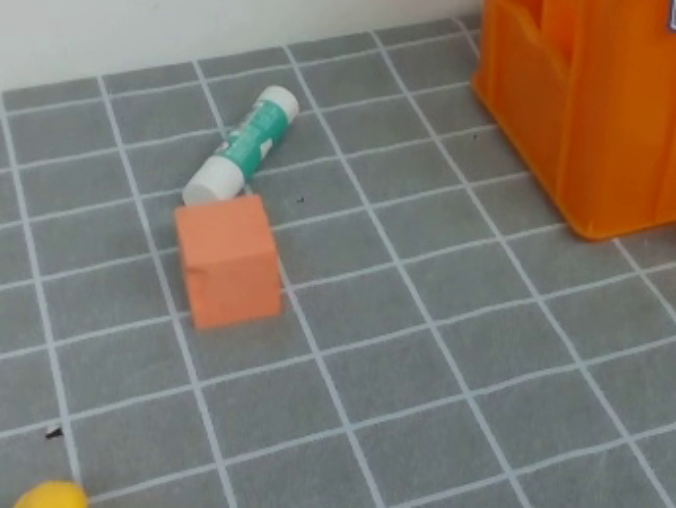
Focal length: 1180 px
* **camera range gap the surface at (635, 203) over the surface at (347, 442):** 0.078 metres
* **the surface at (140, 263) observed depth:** 0.520 metres
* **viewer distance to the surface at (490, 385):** 0.468 metres
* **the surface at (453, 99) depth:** 0.613 metres
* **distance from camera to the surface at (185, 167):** 0.569 metres
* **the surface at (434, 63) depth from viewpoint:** 0.637 metres
